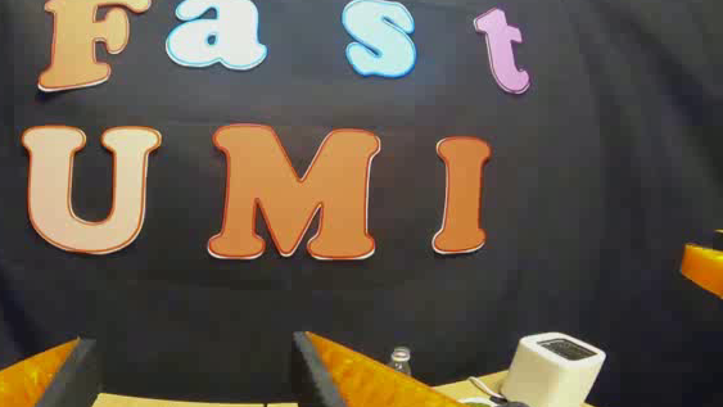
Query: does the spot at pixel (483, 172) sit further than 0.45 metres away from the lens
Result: yes
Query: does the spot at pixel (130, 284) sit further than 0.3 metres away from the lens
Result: yes
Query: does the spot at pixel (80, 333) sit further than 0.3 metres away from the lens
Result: yes
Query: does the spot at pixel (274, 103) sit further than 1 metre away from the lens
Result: no
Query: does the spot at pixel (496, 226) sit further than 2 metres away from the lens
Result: no
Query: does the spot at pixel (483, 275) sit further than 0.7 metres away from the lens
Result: yes
